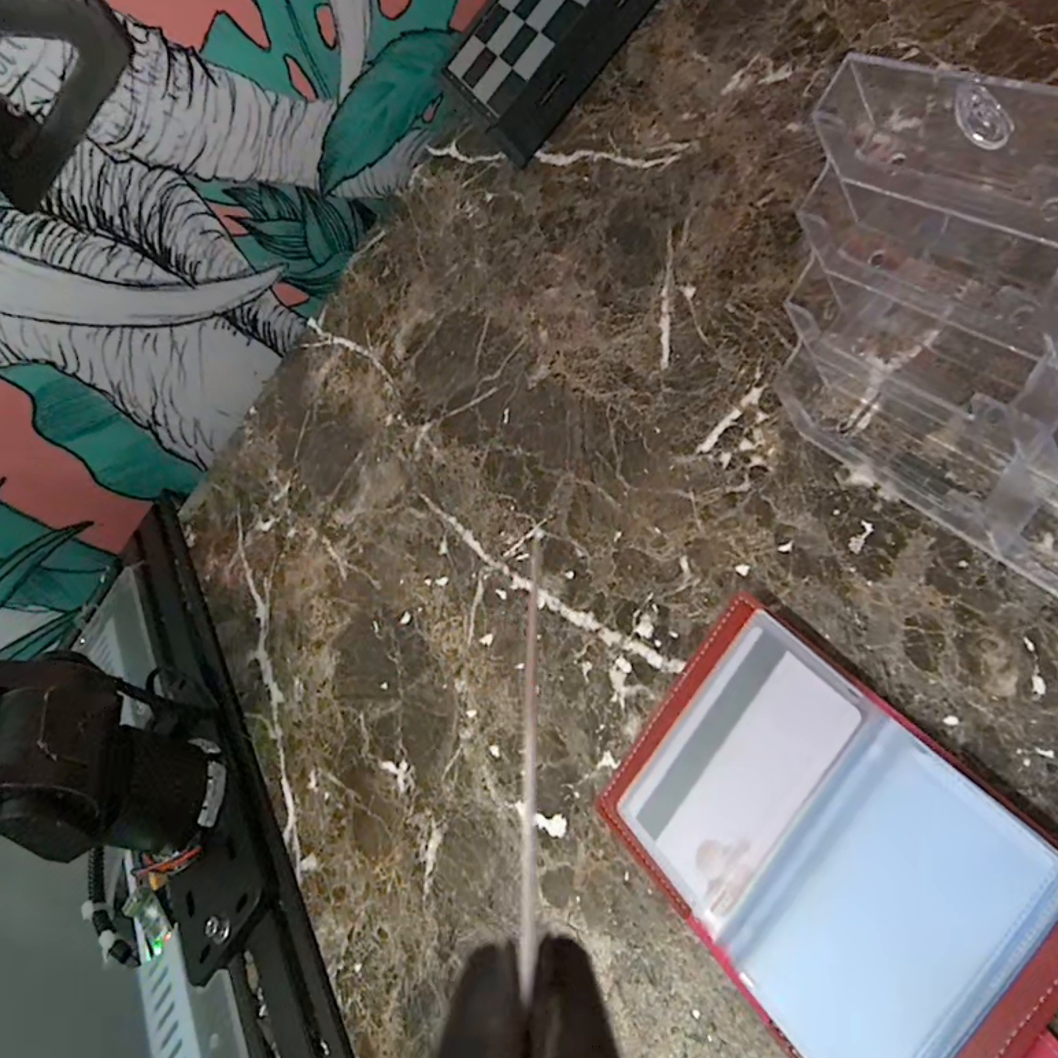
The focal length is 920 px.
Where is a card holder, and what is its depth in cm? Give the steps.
Position in the image: (905, 927)
Edges: (747, 995), (946, 753)
Size in the image = √((946 − 747)² + (995 − 753)²) = 313 px
Physical size ≈ 10.1 cm
Depth = focal length × physical size / size in the image = 920 × 10.1 / 313 = 29.7 cm
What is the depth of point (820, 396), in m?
0.396
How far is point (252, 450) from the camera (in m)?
0.737
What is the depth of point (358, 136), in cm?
76.1
